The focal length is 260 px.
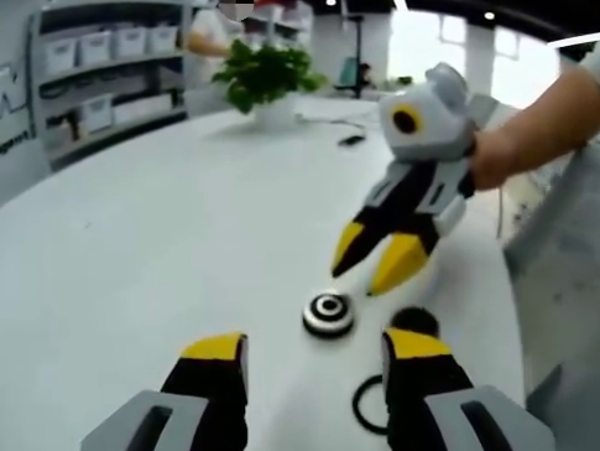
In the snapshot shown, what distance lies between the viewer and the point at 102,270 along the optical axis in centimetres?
25.1

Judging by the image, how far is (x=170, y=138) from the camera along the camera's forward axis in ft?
2.699

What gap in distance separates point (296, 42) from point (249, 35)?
1157 millimetres

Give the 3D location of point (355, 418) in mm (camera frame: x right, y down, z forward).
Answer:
(35, 127, 136)

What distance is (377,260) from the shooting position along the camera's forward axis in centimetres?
27.3

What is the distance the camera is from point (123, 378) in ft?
0.482

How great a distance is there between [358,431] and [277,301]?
0.434 ft

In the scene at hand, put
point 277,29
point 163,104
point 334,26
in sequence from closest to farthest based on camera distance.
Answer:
point 163,104 < point 277,29 < point 334,26

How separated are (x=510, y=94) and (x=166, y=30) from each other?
5.379 metres

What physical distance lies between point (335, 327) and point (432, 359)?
0.375 ft

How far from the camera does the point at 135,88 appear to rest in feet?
6.621

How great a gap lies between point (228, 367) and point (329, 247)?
0.226 m

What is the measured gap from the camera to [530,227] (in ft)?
0.791

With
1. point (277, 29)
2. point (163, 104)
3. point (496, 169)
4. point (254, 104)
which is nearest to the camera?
point (496, 169)

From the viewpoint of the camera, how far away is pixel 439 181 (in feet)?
0.612

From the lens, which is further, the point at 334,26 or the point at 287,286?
the point at 334,26

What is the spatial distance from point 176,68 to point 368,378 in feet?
10.241

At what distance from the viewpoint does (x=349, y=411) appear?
5.55 inches

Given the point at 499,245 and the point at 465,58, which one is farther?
the point at 465,58

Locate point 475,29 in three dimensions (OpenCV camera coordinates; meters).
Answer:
(3.198, -3.572, 2.984)

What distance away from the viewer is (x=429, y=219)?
0.171 metres

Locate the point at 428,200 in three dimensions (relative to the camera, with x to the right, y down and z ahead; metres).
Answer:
(0.098, -0.019, 0.183)
